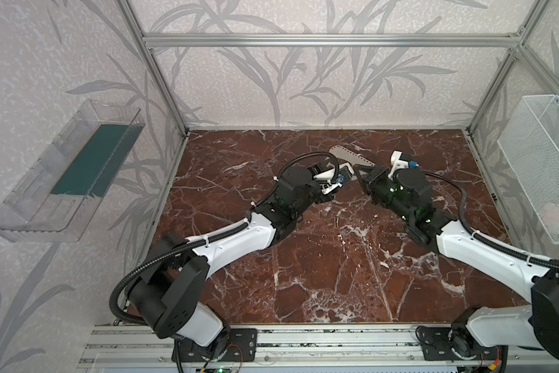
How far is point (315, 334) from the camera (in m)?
0.780
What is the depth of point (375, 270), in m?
0.881
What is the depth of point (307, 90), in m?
1.143
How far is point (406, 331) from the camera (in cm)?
79.2
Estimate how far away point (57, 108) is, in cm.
67.3
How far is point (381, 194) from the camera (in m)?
0.712
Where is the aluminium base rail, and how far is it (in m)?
(295, 357), 0.745 m
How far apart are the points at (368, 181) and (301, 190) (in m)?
0.167
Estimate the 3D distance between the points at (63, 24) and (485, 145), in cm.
138.4
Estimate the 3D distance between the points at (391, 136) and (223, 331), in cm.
88.2
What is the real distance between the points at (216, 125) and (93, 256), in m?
0.637
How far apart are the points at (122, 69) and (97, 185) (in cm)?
44.3
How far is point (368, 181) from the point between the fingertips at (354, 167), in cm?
10.9
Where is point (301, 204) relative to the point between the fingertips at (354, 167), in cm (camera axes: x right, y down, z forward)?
-13.7, 8.0, -11.7
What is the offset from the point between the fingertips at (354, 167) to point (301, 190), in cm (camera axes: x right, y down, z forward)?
-13.5, 4.1, -16.6
